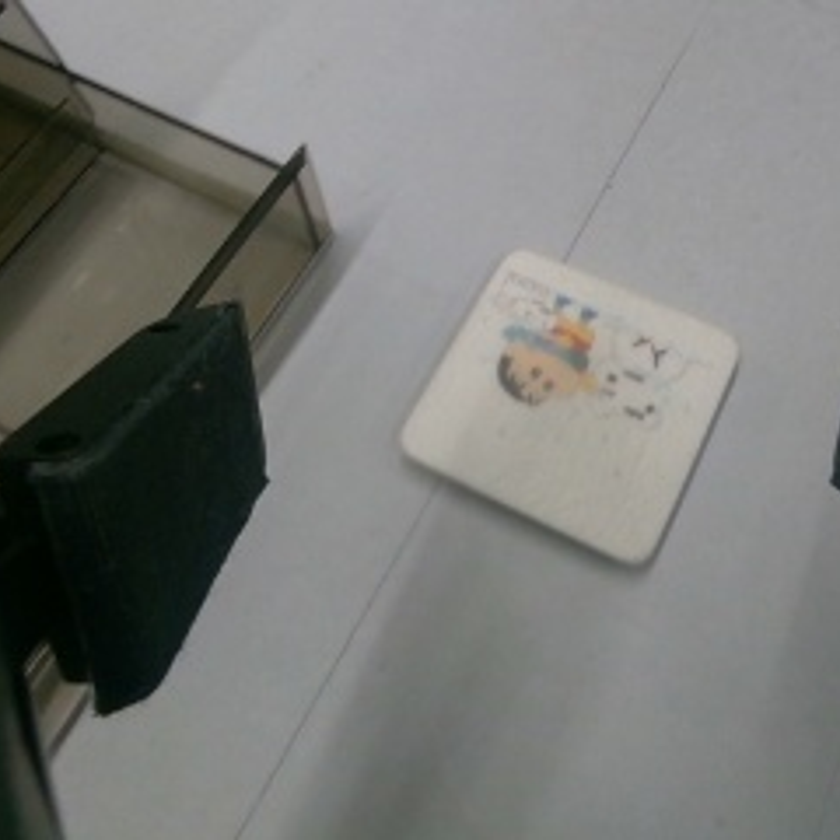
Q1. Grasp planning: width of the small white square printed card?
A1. 5.7 centimetres

